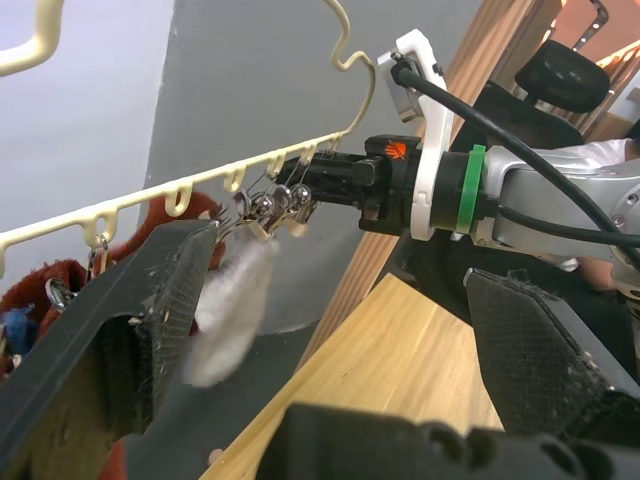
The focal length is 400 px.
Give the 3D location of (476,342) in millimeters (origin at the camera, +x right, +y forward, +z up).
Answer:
(43, 103, -27)

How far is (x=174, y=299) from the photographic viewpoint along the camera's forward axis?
0.236ft

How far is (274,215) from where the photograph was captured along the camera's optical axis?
0.718ft

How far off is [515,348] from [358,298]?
537mm

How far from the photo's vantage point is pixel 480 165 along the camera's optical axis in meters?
0.208

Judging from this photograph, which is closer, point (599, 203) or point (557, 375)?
point (557, 375)

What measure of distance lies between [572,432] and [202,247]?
0.261 feet

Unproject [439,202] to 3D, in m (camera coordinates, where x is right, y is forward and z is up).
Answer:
(0.069, 0.215, 0.022)

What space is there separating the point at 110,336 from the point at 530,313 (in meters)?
0.078

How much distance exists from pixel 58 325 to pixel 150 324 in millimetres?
14

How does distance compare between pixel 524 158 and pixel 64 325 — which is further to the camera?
pixel 524 158

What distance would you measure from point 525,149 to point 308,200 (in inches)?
4.57

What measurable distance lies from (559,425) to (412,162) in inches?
6.74

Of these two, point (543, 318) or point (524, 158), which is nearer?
point (543, 318)

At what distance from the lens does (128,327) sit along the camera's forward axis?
62 millimetres

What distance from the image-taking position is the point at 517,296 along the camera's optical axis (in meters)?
0.085

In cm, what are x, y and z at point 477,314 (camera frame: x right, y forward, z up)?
(4.4, 10.5, -1.9)

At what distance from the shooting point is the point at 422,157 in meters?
0.215

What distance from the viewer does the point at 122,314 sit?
61mm

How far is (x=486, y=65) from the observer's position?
0.408 metres

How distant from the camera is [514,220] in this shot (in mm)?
204
